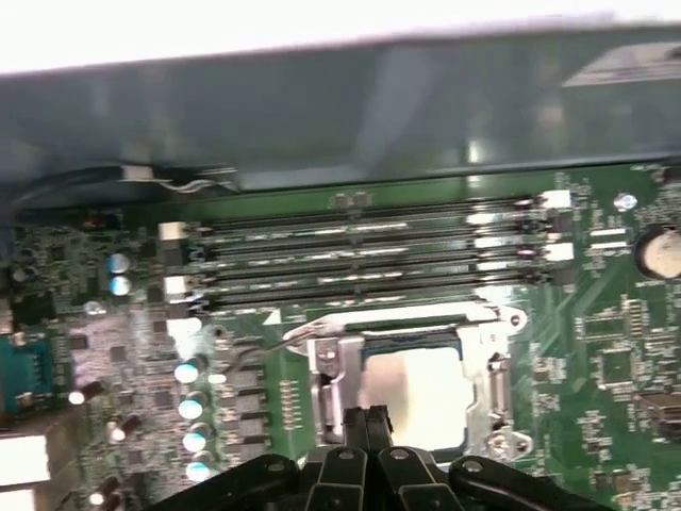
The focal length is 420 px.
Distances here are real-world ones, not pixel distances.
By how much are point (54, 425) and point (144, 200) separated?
9.1 cm

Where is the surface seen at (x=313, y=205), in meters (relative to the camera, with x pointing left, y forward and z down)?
(0.010, 0.175, -0.022)

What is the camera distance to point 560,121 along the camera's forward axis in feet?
0.335

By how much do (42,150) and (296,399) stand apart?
12.9cm

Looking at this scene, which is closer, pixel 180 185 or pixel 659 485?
pixel 180 185

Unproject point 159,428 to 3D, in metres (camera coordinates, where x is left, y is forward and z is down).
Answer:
(0.076, 0.178, 0.072)

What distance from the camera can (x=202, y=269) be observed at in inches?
6.63

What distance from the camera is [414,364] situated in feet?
0.565

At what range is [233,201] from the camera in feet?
0.570

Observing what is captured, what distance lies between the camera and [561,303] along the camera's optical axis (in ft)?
0.597

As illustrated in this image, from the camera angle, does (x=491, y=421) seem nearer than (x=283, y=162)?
No

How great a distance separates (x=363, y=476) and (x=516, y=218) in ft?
0.405

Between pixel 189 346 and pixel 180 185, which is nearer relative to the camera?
pixel 180 185

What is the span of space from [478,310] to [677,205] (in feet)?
0.326

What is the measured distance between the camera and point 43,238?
0.172m

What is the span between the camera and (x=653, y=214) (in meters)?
0.182

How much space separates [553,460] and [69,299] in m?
0.220

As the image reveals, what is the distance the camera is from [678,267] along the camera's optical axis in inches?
6.97

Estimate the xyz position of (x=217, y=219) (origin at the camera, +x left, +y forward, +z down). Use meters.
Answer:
(0.050, 0.174, -0.016)

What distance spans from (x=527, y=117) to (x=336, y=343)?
0.364 feet

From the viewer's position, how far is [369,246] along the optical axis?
0.577 feet
